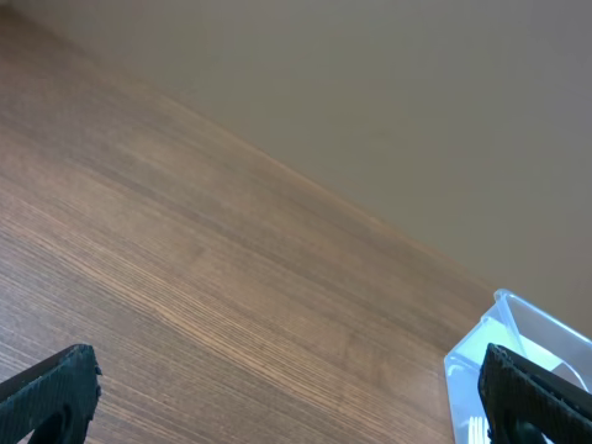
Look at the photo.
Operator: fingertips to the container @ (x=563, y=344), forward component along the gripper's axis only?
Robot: 235 millimetres.
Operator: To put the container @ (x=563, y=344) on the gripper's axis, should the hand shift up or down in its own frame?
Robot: Down.
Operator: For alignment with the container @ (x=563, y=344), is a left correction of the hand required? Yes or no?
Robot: no
